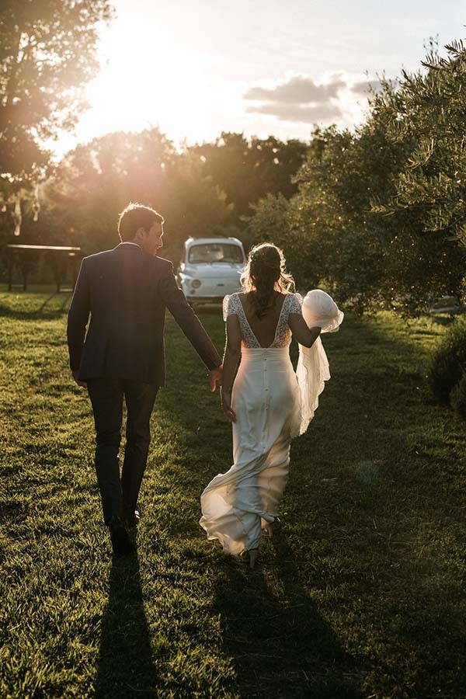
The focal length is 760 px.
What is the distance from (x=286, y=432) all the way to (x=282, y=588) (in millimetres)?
1073

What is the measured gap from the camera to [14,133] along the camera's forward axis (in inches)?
1043

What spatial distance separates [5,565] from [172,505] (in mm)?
1567

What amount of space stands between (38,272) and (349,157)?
2317 centimetres

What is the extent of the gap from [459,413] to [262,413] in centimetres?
508

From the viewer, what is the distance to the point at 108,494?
488 centimetres

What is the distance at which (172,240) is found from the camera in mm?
38844

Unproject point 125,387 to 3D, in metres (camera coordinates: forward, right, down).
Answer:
(5.09, -0.72, 0.26)

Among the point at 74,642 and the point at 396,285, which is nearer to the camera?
the point at 74,642

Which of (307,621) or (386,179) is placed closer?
(307,621)

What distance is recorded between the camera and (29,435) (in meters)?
7.97

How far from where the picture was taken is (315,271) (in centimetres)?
1529

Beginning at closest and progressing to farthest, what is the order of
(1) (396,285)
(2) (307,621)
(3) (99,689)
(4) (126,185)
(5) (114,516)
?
(3) (99,689) → (2) (307,621) → (5) (114,516) → (1) (396,285) → (4) (126,185)

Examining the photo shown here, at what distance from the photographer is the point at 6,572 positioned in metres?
4.58

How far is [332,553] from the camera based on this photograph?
5102 millimetres

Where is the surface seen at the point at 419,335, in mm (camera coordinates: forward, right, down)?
(16047, 3956, -288)

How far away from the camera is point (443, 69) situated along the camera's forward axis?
5.85 metres

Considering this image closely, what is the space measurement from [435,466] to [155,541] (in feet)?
10.8

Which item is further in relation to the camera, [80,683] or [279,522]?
[279,522]

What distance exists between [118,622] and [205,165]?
50.9 m

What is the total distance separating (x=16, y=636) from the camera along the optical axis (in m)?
3.82

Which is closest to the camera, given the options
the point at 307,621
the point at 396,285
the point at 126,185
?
the point at 307,621

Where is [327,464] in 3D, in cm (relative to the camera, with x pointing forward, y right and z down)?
(735, 92, 112)
